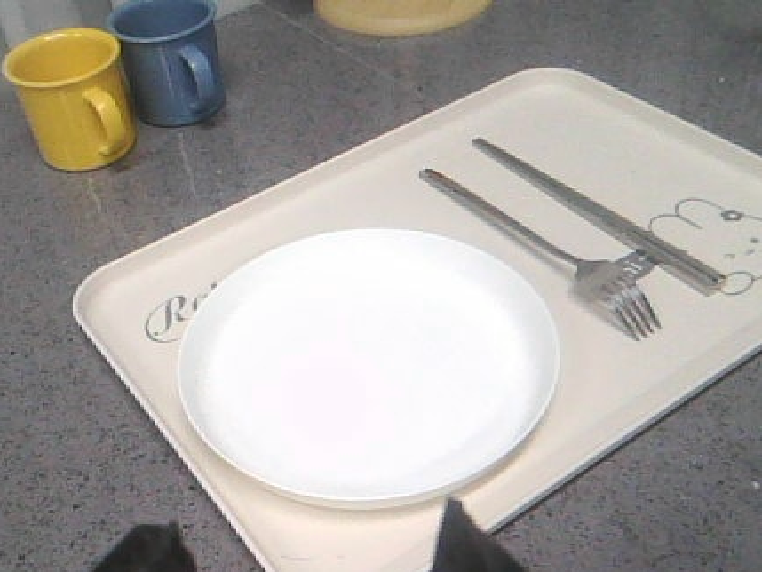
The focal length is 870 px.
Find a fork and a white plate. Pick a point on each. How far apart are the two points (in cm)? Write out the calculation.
Fork: pixel (606, 285), depth: about 45.8 cm
White plate: pixel (363, 368), depth: about 43.2 cm
Offset across the image: about 13.6 cm
Depth offset = 45.8 - 43.2 = 2.6 cm
Distance = sqrt(offset across the image^2 + depth offset^2) = sqrt(13.6^2 + 2.6^2) = 13.8 cm
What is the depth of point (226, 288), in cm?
46.3
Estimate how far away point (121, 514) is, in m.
0.393
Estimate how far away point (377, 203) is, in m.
0.533
